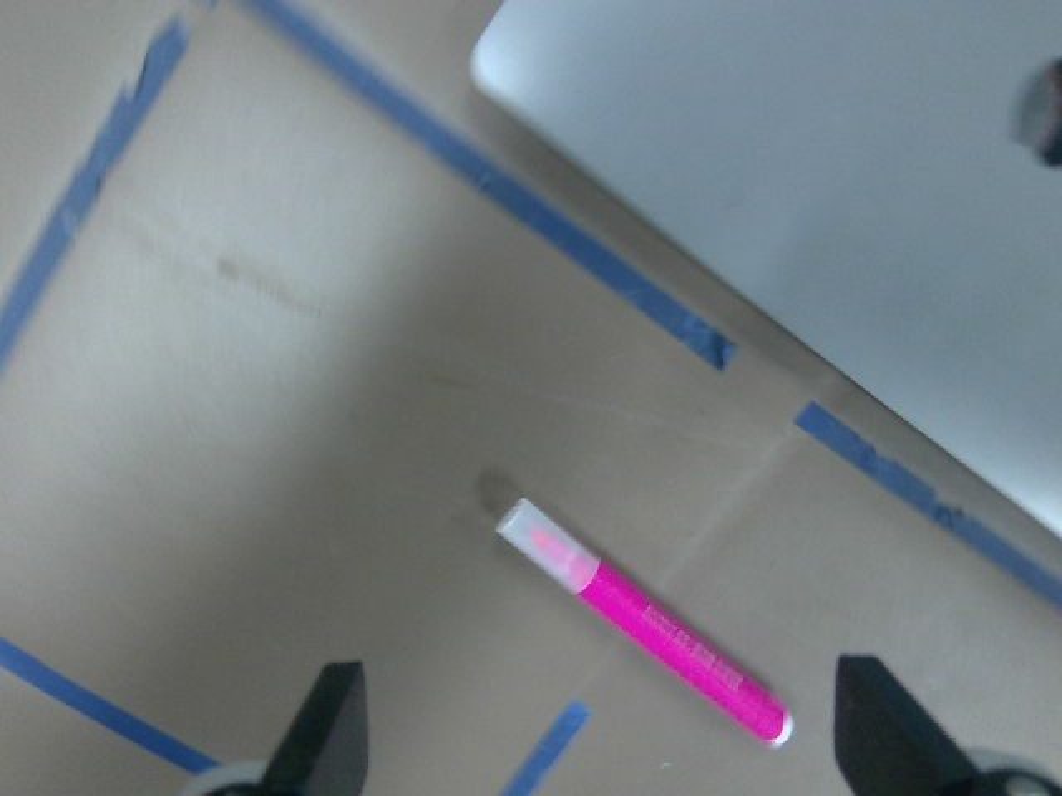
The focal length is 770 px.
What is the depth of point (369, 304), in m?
0.260
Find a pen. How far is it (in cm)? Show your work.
Location: (581, 571)
Edges: (507, 513), (788, 736)
Span in the image = √((788 - 507)² + (736 - 513)²) = 359 px
True span ≈ 13.6 cm
Distance from the camera = focal length · true span / span in the image = 770 · 13.6 / 359 = 29.2 cm
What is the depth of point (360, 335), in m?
0.262
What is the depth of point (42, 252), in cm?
25.6
